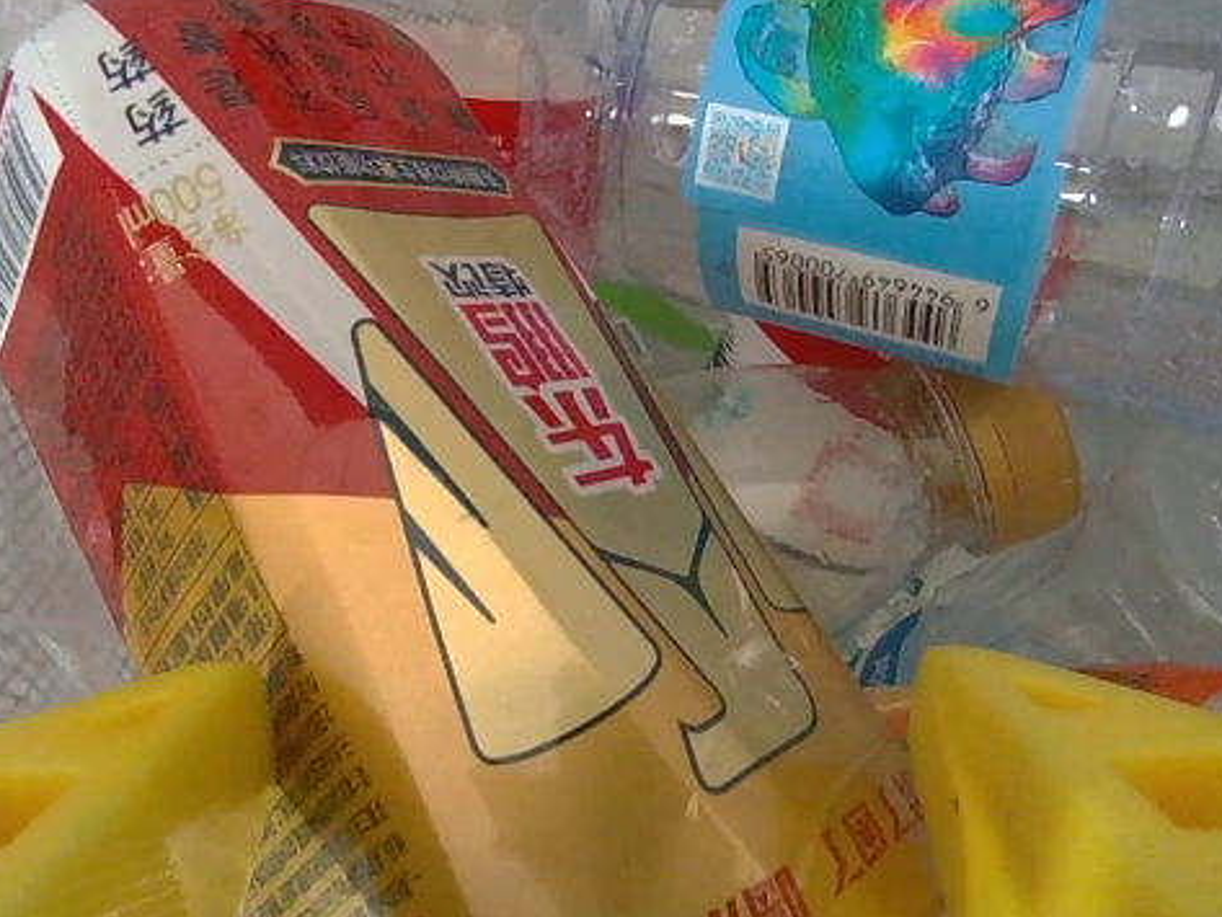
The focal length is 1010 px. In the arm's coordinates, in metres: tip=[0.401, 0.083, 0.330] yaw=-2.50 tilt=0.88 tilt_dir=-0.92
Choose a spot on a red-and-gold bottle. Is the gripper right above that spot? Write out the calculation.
Red-and-gold bottle: pixel (396, 476)
Going straight down, the gripper lands at: (591, 703)
Offset right in the image: about -0.017 m
Offset up in the image: about 0.019 m
Image right, in the arm's axes = (cos(yaw), sin(yaw)) = (cos(-2.50), sin(-2.50)) = (-0.801, -0.598)
Image up, in the arm's axes = (-sin(yaw), cos(yaw)) = (0.598, -0.801)
Move = offset right * image right + offset up * image up = -0.017 * (-0.801, -0.598) + 0.019 * (0.598, -0.801) = (0.025, -0.005) m
New position = tip + move = (0.401, 0.083) + (0.025, -0.005) = (0.426, 0.078) m
Length of the move = sqrt(0.025^2 + (-0.005)^2) = 0.025 m
Lined up (within 0.02 m)? 0.025 >= 0.02, so no
